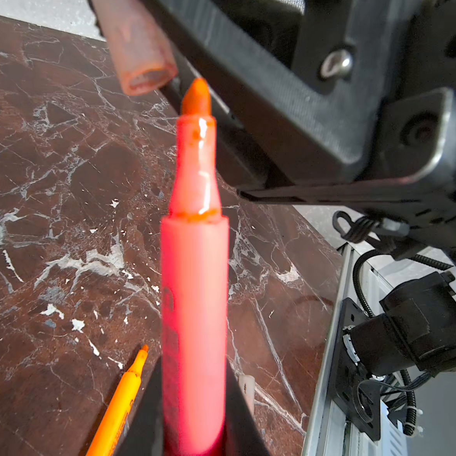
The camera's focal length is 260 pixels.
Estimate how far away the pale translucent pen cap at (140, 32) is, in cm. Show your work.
Actual size ≈ 1.4 cm
Opposite edges: (108, 45), (158, 26)
Apparent size = √((158 − 108)² + (45 − 26)²) = 53 px
Depth = focal length × actual size ÷ apparent size = 260 × 1.4 ÷ 53 = 6.9 cm
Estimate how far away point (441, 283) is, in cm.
28.2
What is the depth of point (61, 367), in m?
0.19
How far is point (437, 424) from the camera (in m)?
0.38
